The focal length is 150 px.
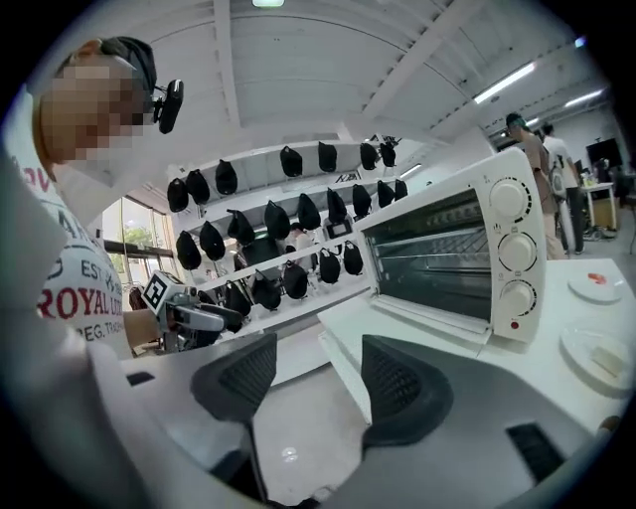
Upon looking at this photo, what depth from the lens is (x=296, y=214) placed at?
1561 mm

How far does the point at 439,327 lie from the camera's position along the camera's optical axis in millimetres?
220

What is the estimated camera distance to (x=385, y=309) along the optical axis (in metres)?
0.41

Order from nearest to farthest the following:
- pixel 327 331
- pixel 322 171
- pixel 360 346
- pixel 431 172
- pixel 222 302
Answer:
pixel 360 346, pixel 327 331, pixel 222 302, pixel 322 171, pixel 431 172

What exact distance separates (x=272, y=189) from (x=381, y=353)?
1779 mm

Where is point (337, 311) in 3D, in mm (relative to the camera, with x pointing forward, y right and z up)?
(515, 68, -186)

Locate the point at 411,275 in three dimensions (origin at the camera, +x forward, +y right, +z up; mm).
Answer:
(337, 233, -41)

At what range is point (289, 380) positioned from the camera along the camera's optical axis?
1.09 m

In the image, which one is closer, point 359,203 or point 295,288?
point 295,288

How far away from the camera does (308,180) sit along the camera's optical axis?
1652 mm

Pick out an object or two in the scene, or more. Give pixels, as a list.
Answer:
- oven (468, 248)

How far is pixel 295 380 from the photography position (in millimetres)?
1082

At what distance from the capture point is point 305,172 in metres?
1.51

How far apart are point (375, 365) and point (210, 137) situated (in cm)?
236.4

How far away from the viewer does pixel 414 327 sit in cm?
27.9

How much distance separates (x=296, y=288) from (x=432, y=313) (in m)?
0.78

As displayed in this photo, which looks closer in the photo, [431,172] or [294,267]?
[294,267]

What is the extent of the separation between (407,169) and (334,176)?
3.74m
